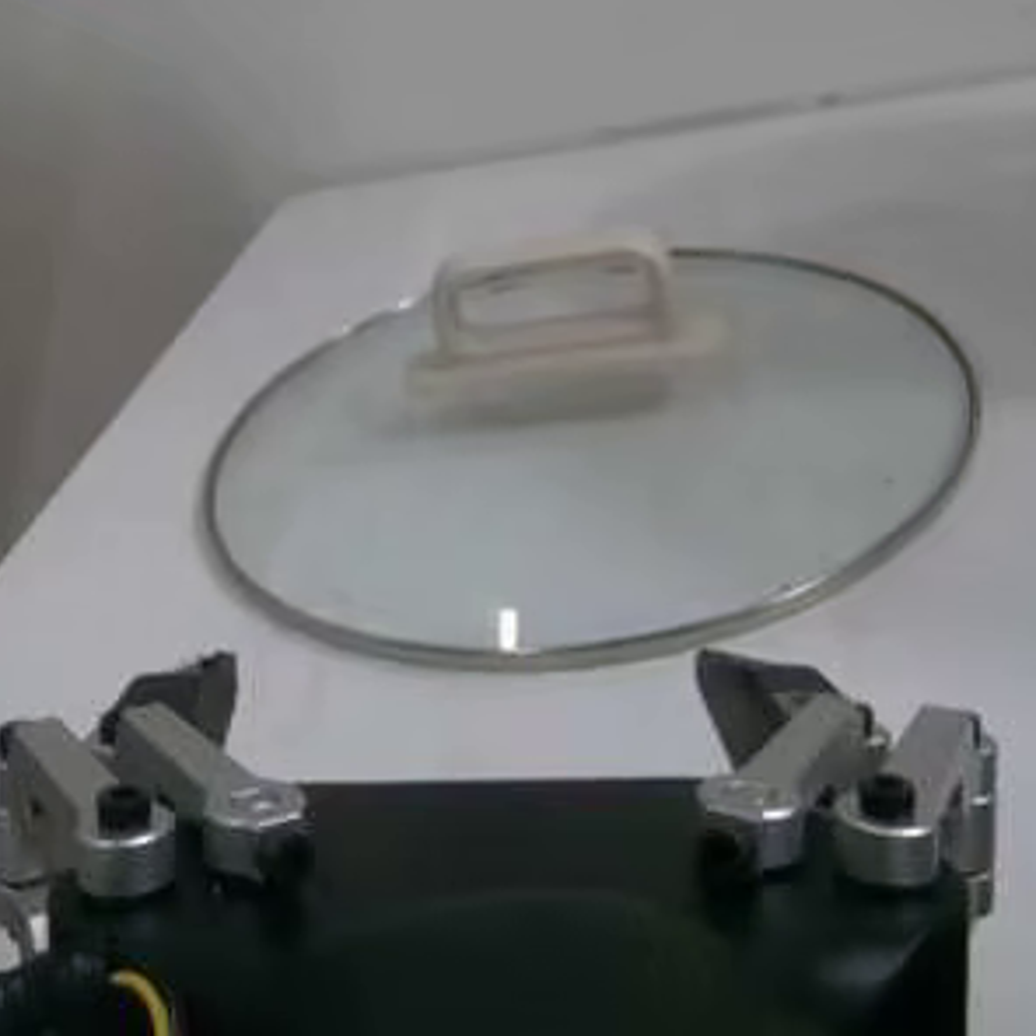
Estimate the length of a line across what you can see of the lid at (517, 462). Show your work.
Actual span ≈ 27.7 cm
Edge pixels: (203, 510), (978, 394)
Span in pixels = √((978 − 203)² + (510 − 394)²) = 784 px
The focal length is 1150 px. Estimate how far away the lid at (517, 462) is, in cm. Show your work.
Depth = focal length × actual span ÷ span in pixels = 1150 × 27.7 ÷ 784 = 40.6 cm
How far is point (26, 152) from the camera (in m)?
0.813
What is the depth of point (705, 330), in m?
0.411
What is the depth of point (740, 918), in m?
0.137
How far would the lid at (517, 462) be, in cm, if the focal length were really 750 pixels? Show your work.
Depth = focal length × actual span ÷ span in pixels = 750 × 27.7 ÷ 784 = 26.5 cm
